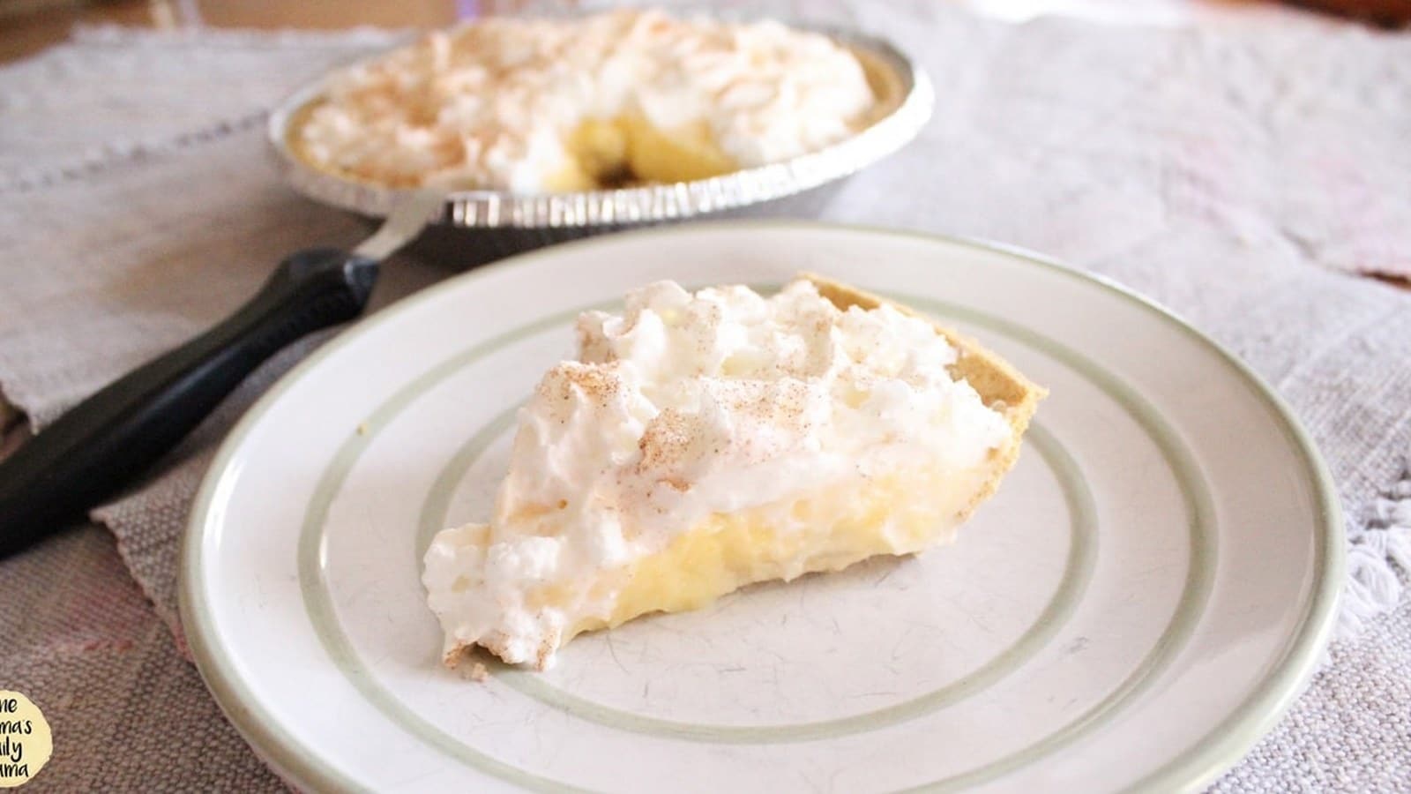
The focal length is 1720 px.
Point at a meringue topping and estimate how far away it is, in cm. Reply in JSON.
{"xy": [582, 82], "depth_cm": 54.0}
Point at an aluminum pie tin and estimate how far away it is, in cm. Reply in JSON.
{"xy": [641, 199], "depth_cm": 48.7}
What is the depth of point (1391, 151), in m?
0.591
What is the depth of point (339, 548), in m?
0.382
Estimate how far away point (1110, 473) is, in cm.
39.7
